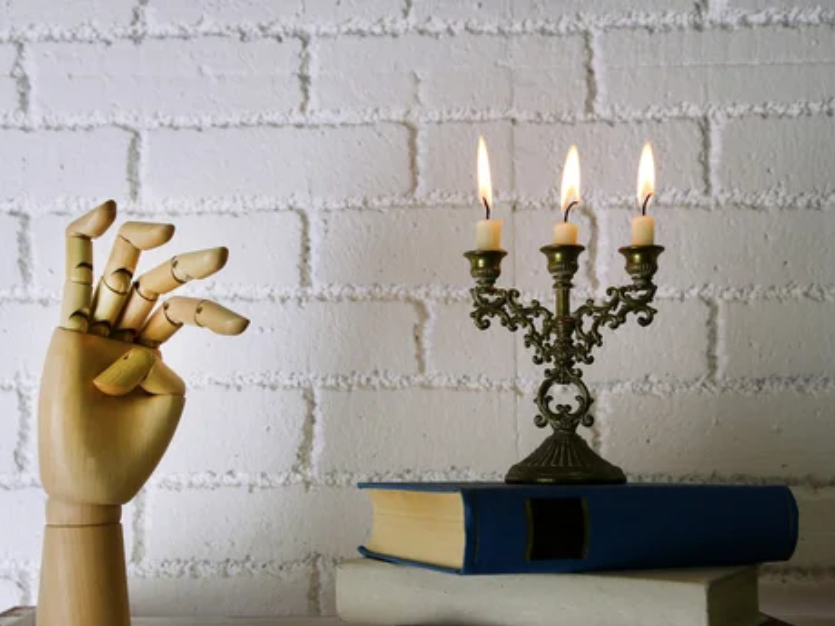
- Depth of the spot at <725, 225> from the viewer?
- ~107.7 centimeters
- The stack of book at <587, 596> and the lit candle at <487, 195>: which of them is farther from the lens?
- the lit candle
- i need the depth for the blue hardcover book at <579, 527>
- ~82.2 centimeters
